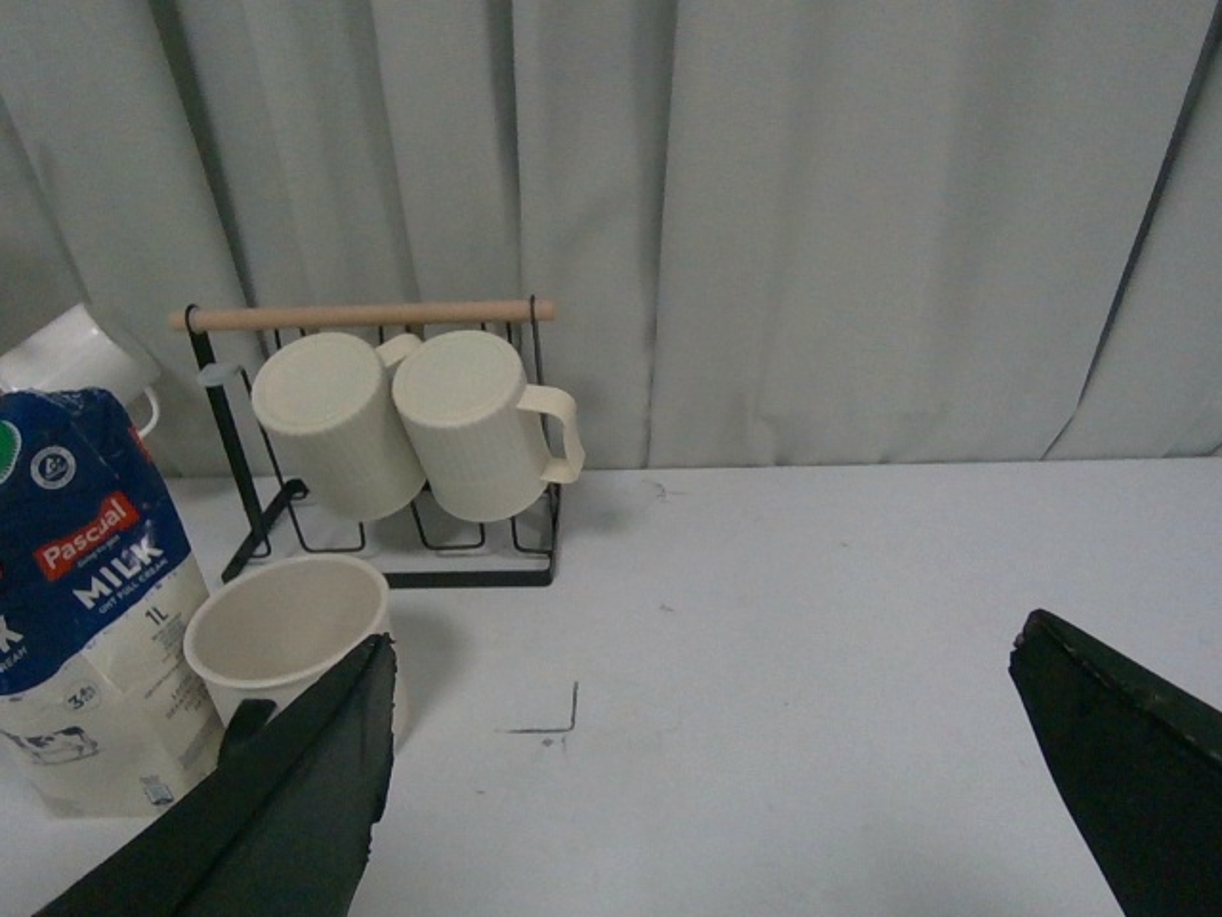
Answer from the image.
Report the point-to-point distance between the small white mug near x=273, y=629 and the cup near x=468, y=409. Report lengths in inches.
Around 6.3 inches.
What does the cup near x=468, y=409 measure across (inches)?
Around 3.5 inches.
